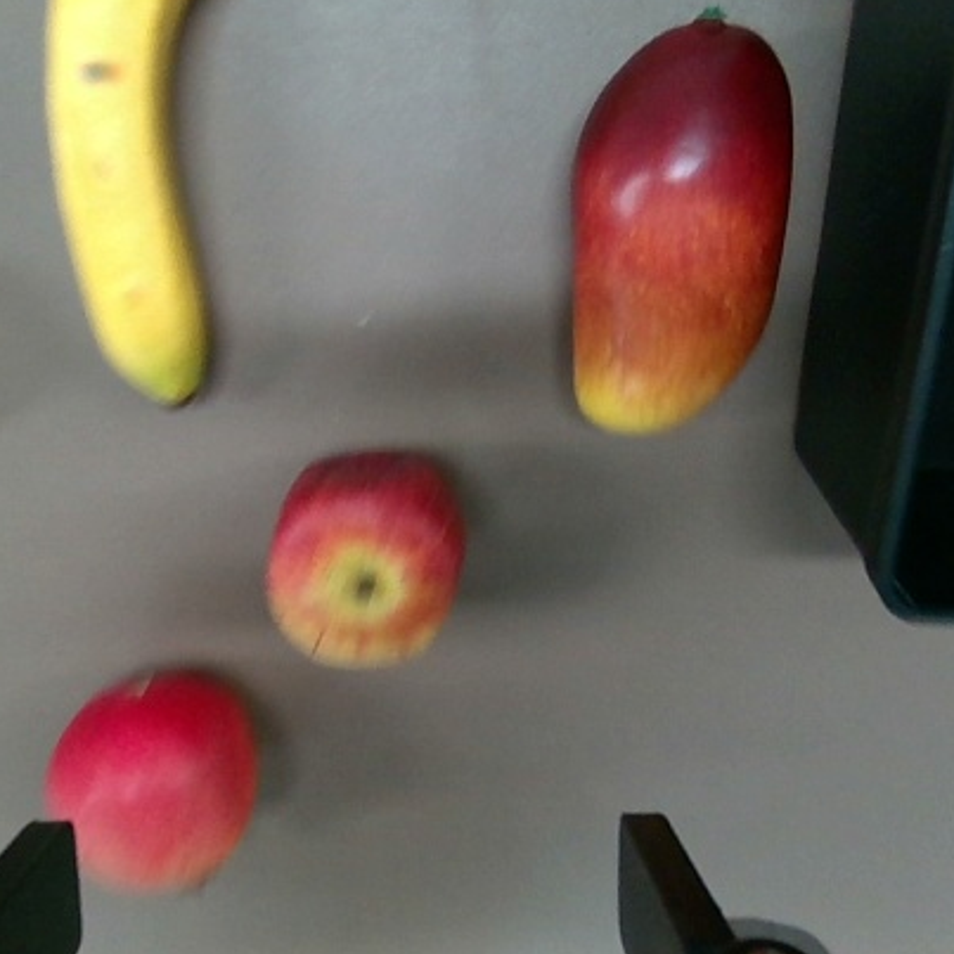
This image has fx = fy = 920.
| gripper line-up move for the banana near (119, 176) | 78 mm left / 147 mm up |
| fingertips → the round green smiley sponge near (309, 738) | Not in this picture |
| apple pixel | (365, 559) |
